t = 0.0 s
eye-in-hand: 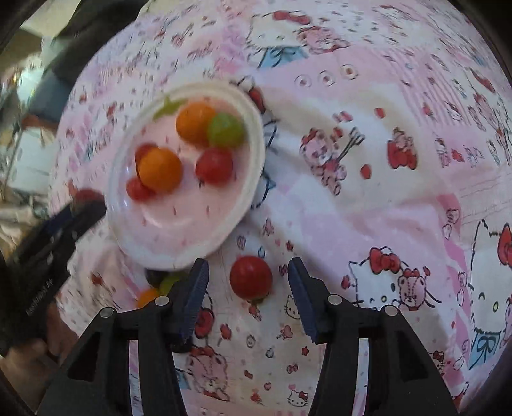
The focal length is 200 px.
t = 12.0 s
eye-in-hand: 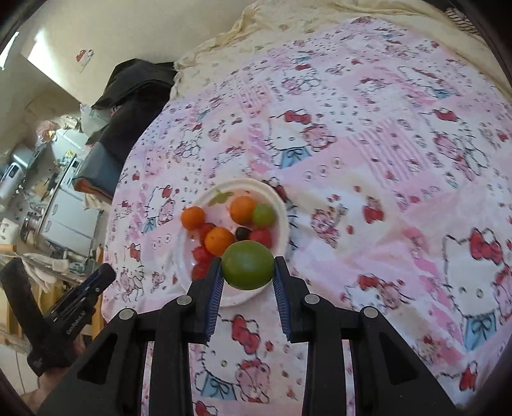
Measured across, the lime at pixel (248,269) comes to 3.0 centimetres.
